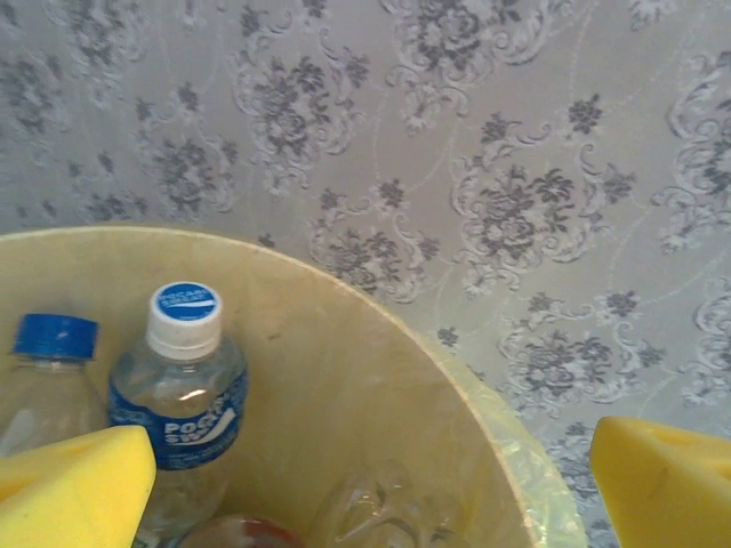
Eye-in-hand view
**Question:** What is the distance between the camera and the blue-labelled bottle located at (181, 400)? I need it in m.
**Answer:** 0.20 m.

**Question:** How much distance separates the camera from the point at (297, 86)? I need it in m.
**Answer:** 0.20 m.

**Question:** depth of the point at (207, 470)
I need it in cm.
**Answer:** 24 cm.

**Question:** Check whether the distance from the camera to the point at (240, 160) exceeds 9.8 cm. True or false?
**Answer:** True.

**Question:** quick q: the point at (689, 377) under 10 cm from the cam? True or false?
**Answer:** False.

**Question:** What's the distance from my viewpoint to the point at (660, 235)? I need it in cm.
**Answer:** 18 cm.

